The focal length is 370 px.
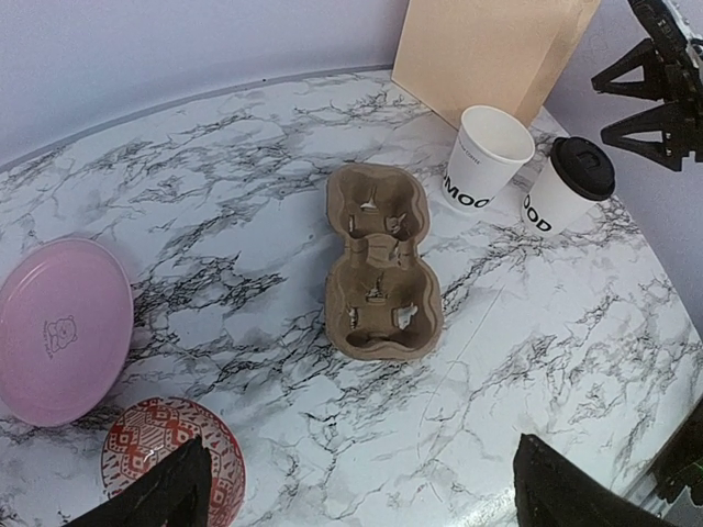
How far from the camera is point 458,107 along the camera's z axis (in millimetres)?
484

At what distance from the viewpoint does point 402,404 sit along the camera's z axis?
1.069 ft

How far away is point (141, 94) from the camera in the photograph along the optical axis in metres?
0.446

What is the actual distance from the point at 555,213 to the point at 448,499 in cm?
33.3

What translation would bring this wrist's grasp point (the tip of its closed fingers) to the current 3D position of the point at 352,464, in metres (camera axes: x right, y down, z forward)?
(-0.007, 0.116, 0.201)

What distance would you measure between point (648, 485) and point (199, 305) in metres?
0.564

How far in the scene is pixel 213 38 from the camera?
0.426m

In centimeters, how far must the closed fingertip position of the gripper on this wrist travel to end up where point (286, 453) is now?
23.3

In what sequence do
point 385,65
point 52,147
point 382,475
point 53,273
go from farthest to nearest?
point 385,65 → point 52,147 → point 53,273 → point 382,475

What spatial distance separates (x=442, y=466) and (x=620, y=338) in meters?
0.291

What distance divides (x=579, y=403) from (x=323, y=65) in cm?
60.9

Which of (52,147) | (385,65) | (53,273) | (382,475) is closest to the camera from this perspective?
(382,475)

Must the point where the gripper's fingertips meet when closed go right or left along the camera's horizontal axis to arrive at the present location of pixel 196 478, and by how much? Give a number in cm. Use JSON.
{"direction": "left", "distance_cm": 4.5}

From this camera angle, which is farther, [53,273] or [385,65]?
[385,65]

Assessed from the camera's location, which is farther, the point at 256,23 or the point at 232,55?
the point at 232,55

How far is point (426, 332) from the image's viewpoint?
1.058 ft

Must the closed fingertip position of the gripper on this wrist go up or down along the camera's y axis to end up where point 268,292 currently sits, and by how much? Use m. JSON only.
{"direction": "up", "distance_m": 0.032}

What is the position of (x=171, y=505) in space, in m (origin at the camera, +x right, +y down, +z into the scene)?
(-0.045, 0.057, 0.070)

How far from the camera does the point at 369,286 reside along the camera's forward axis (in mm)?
363

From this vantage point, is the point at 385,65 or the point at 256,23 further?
the point at 385,65

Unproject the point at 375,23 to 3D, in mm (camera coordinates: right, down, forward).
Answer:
(27, -398, 507)

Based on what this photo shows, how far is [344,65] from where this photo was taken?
558 mm

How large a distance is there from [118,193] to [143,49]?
0.209 m

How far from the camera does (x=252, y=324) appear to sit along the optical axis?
1.114 feet

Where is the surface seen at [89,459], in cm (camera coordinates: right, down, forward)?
(-25.1, 17.6, 25.2)

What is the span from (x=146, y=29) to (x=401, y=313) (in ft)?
1.593

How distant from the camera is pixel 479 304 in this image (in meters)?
0.384
